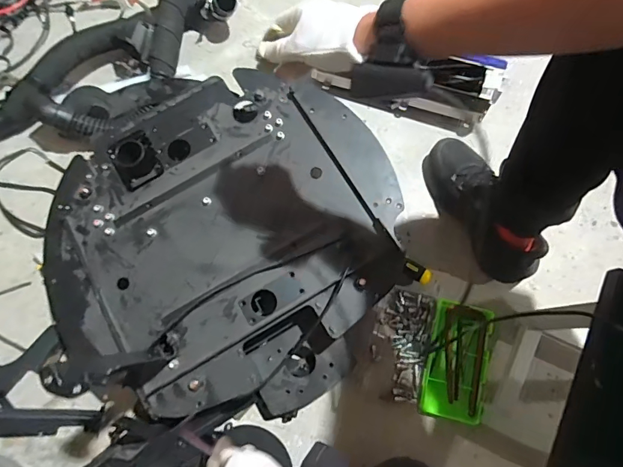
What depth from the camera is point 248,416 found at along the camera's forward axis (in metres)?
0.721

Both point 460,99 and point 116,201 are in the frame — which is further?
point 460,99

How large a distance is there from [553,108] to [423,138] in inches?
15.52

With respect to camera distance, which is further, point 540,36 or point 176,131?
point 176,131

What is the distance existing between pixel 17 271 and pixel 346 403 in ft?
2.061

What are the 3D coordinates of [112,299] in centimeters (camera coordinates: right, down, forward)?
(-30.6, 10.1, 66.5)

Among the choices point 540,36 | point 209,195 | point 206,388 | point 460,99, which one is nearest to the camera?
point 540,36

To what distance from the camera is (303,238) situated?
673 millimetres

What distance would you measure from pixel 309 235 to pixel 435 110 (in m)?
0.376

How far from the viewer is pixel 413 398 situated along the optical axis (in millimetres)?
721

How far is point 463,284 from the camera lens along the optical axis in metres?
0.775

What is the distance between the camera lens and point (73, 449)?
706 mm

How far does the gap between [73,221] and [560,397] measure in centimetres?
85.1

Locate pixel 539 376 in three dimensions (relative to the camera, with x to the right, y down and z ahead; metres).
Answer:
(0.386, 0.242, 0.737)

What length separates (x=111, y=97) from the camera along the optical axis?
825mm

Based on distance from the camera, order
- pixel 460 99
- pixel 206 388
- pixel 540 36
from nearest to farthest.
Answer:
pixel 540 36 < pixel 206 388 < pixel 460 99

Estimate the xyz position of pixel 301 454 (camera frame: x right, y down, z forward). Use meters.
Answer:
(-0.017, 0.361, 0.711)

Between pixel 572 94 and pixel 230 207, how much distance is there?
1.572ft

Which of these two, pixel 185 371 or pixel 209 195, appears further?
pixel 209 195

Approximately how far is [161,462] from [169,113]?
0.570 m

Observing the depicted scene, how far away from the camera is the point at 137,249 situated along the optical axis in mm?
688

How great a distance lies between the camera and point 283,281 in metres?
0.661

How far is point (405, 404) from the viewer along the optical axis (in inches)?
28.65
